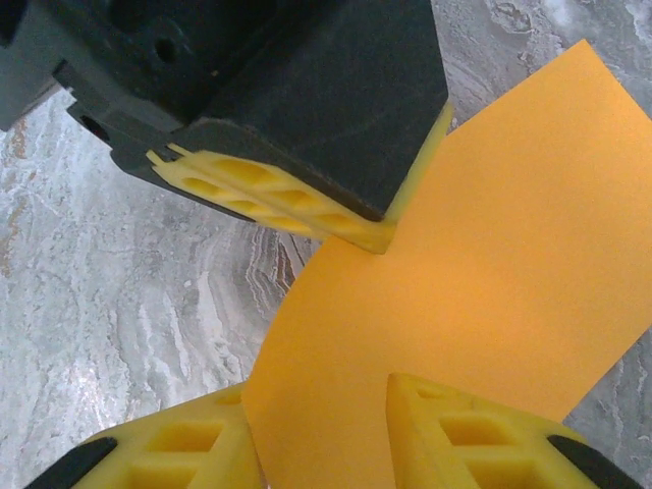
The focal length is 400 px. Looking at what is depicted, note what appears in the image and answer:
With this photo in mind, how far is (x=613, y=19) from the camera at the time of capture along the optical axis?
0.195m

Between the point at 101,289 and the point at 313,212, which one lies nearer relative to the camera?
the point at 313,212

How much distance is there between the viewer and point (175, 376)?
0.473 feet

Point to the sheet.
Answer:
(488, 255)

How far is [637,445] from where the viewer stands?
0.440 ft

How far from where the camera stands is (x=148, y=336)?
0.149 metres

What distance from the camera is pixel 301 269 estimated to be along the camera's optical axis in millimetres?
157

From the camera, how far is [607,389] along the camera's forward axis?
140mm

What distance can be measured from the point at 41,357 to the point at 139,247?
0.053 meters

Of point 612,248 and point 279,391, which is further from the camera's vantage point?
point 612,248

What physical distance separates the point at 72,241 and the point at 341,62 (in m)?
0.149

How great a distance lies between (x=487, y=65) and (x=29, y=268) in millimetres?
220

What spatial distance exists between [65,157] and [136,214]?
46 mm

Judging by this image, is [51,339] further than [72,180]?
No

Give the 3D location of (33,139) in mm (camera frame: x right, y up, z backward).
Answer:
(-134, 48, -179)

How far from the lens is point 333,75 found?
6.1 centimetres

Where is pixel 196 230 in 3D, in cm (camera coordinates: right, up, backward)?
(-5.4, 0.6, -16.3)

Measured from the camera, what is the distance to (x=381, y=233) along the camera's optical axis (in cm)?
8.7
